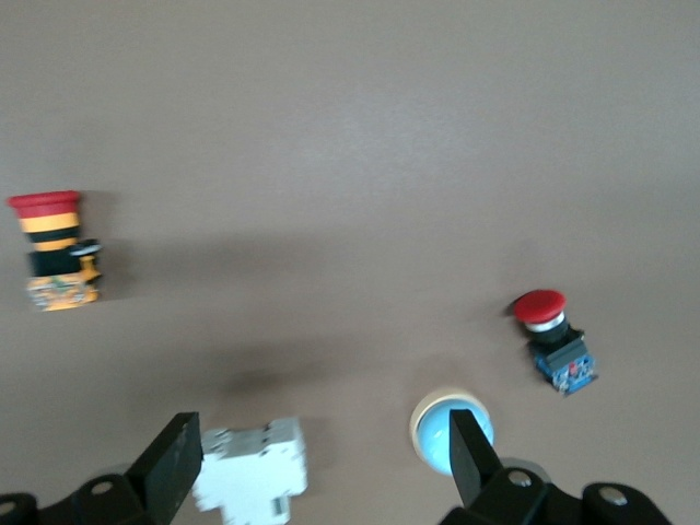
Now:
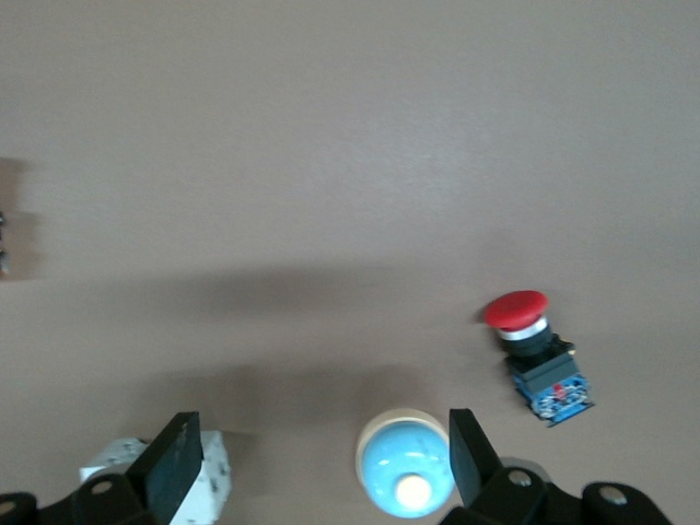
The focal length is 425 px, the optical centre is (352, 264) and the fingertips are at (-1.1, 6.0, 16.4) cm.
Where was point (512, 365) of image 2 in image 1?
[535, 349]
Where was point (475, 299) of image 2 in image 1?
[502, 297]
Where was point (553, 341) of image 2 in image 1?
[568, 330]
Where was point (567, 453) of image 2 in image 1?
[579, 417]
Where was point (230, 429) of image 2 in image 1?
[305, 415]
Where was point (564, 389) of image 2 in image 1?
[577, 366]
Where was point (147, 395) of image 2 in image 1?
[230, 391]
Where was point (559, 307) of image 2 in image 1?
[569, 301]
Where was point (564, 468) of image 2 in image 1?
[577, 430]
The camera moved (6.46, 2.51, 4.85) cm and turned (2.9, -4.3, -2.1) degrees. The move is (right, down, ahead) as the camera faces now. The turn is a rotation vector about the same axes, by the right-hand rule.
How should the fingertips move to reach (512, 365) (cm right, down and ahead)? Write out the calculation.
In image 1: (535, 349)
Lens distortion: small
With the camera's turn undone = (535, 349) rotated by (-2.9, 4.3, 2.1) degrees = (573, 383)
Disparity in x = 573 − 512 = 61 px
Pixels from centre = 573 − 352 = 221 px
Depth = (focal length × move right − pixels from centre × move ahead) / disparity = (425 × 6.46 − 221 × 4.85) / 61 = (2745.5 − 1071.85) / 61 = 1673.65 / 61 = 27.4 cm
Right of the camera = (x − centre x) × depth / focal length = (512 − 352) × 27.4 / 425 = 10.3 cm
Down from the camera = (y − centre y) × depth / focal length = (365 − 264) × 27.4 / 425 = 6.5 cm
Offset = (right, down, depth) − fingertips = (10.3, 6.5, 27.4) − (-1.1, 6.0, 16.4) = (11.4, 0.5, 11.0) cm
If I closed now, would that point be between the fingertips? no
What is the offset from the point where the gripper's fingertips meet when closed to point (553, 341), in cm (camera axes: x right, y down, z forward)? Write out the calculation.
In image 1: (568, 330)
Lens distortion: small
With the camera's turn undone = (568, 330) rotated by (-2.9, 4.3, 2.1) degrees = (609, 364)
Disparity in x = 609 − 553 = 56 px
Pixels from centre = 609 − 352 = 257 px
Depth = (focal length × move right − pixels from centre × move ahead) / disparity = (425 × 6.46 − 257 × 4.85) / 56 = (2745.5 − 1246.45) / 56 = 1499.05 / 56 = 26.8 cm
Right of the camera = (x − centre x) × depth / focal length = (553 − 352) × 26.8 / 425 = 12.7 cm
Down from the camera = (y − centre y) × depth / focal length = (341 − 264) × 26.8 / 425 = 4.9 cm
Offset = (right, down, depth) − fingertips = (12.7, 4.9, 26.8) − (-1.1, 6.0, 16.4) = (13.8, -1.1, 10.4) cm
If I closed now, would that point be between the fingertips? no
